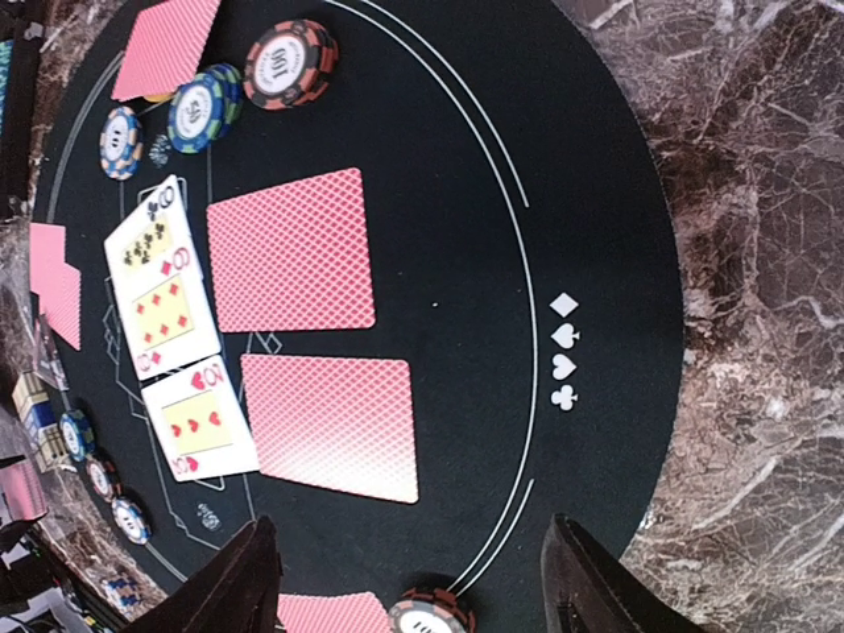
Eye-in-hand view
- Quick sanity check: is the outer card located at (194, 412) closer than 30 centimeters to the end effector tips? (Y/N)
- Y
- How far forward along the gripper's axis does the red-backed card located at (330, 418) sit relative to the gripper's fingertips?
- 9.2 centimeters ahead.
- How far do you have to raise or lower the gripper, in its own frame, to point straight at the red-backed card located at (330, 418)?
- Move 3.5 centimeters down.
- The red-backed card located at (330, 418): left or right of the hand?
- Pretty sure it's left.
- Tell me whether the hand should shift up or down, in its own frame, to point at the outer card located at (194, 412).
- Move the gripper down.
